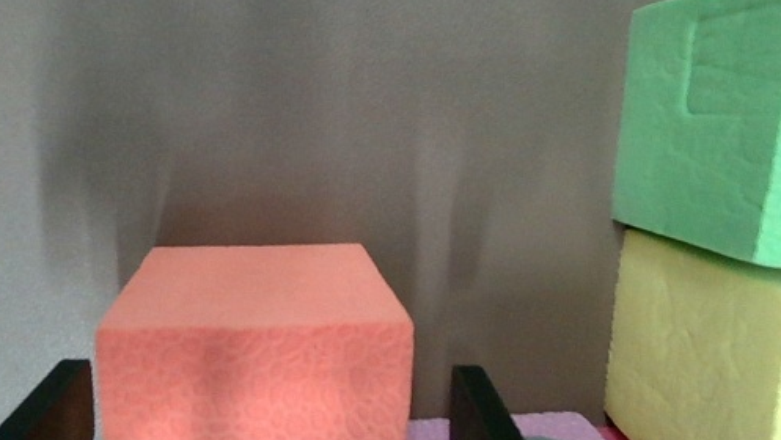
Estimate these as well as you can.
> If a robot that mixes up left and right were told to grab the one on the left in this view, which of the green foam cube @ x=712, y=145 or the orange block @ x=255, y=363 would it grab?
A) the green foam cube
B) the orange block
A)
> If a push sent the yellow block @ x=709, y=348 sliding toward the orange block @ x=255, y=363, which direction would it head from the camera's viewpoint, left or right?
A) right
B) left
B)
> If you stood in front of the camera looking at it, would the yellow block @ x=709, y=348 be on your left?
A) no
B) yes
B)
